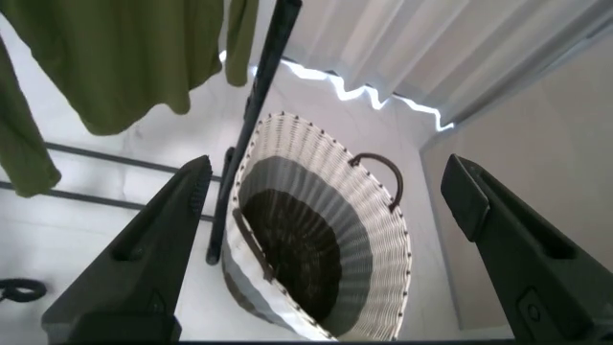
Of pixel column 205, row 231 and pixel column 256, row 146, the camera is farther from pixel column 205, row 231.
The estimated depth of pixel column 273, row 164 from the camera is 863 millimeters.
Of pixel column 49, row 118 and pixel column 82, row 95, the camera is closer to pixel column 82, row 95.
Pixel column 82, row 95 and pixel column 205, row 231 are 556 millimeters apart.
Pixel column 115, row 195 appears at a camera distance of 929 millimeters.
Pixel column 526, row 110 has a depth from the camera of 1124 millimeters.
